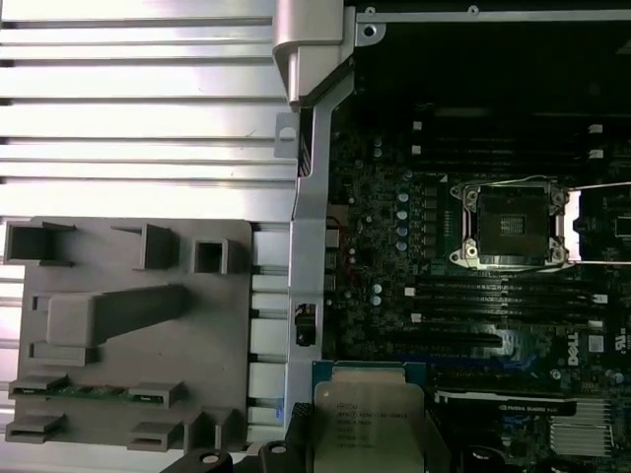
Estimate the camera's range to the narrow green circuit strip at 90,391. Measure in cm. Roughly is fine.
34 cm
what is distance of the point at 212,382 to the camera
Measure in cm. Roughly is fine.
35 cm
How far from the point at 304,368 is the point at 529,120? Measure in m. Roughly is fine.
0.28 m
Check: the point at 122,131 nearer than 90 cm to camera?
yes
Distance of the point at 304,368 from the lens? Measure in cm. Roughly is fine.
18 cm
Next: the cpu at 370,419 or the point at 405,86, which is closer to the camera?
the cpu at 370,419
